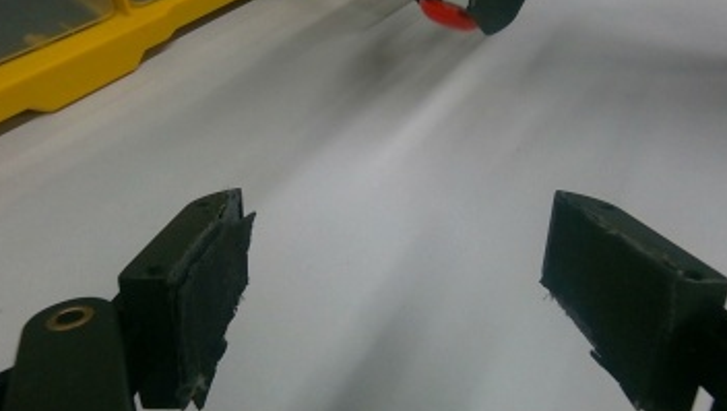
Distance between point (519, 186) and point (649, 385) please
Measure in centimetres. Leave out the unit.
16.3
I want to know how far point (633, 286) is from the camera. Measure in centimetres. Leave out the unit.
7.1
Would you say point (649, 385) sits under 10 cm away from the camera? Reply YES or NO.
YES
Can you measure point (511, 127) to point (201, 11) in centimetres? Leave out the unit.
19.5
I'd like to know which is nearer the camera: point (201, 11) or point (519, 186).
point (519, 186)
Depth order question: does point (370, 197) come after point (511, 127) going away from the camera? Reply YES or NO.
NO
the depth at point (118, 122) in centimetres? Leave out the unit.
22.1
Quick check: how far is point (633, 286) from point (118, 122) in centimetres? Leave out the unit.
22.9
